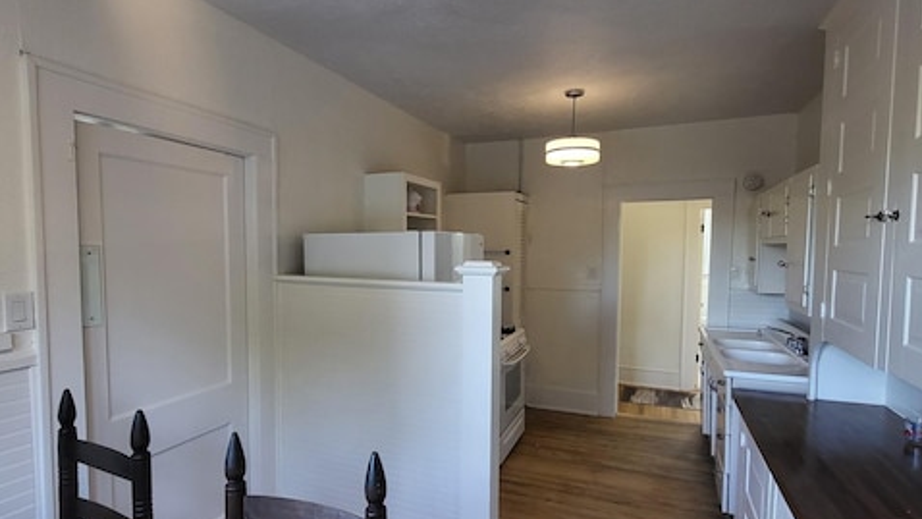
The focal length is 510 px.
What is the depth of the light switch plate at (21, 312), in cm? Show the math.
Edges: (19, 292), (19, 331)
True size ≈ 12.2 cm
Size in pixels = 331 - 292 = 39 px
Distance = focal length · true size / size in pixels = 510 · 12.2 / 39 = 159.5 cm
